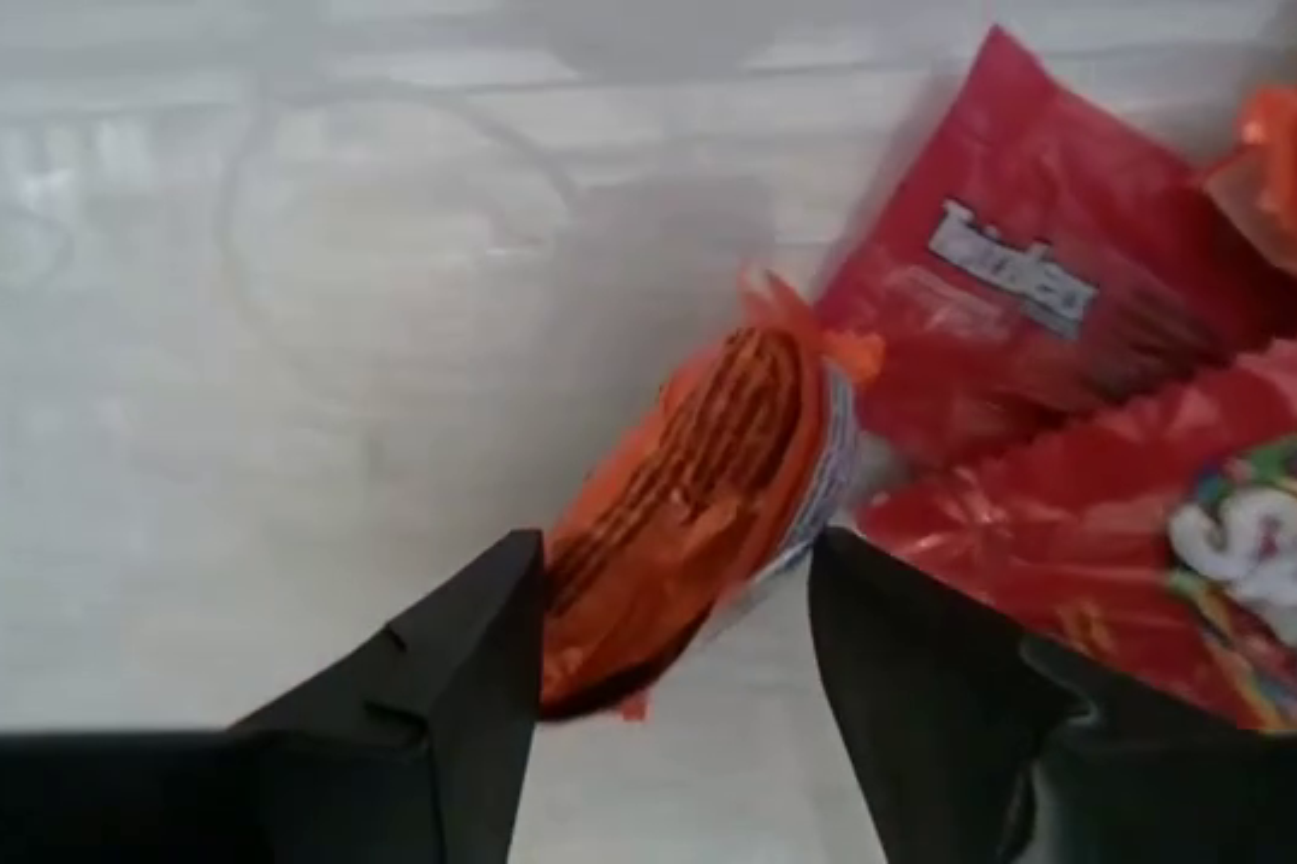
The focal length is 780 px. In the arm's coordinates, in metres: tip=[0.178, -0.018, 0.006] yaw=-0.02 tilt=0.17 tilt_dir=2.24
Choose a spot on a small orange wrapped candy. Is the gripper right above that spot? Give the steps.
Small orange wrapped candy: pixel (691, 501)
Going straight down, the gripper lands at: (692, 562)
Offset right in the image: about 0.000 m
Offset up in the image: about 0.012 m
Image right, in the arm's axes = (cos(yaw), sin(yaw)) = (cos(-0.02), sin(-0.02)) = (1.000, -0.020)
Image up, in the arm's axes = (-sin(yaw), cos(yaw)) = (0.020, 1.000)
Move = offset right * image right + offset up * image up = 0.000 * (1.000, -0.020) + 0.012 * (0.020, 1.000) = (0.000, 0.012) m
Goal = tip + move = (0.178, -0.018) + (0.000, 0.012) = (0.178, -0.006) m
Distance to move = sqrt(0.000^2 + 0.012^2) = 0.012 m
Lined up (within 0.02 m)? 0.012 < 0.02, so yes
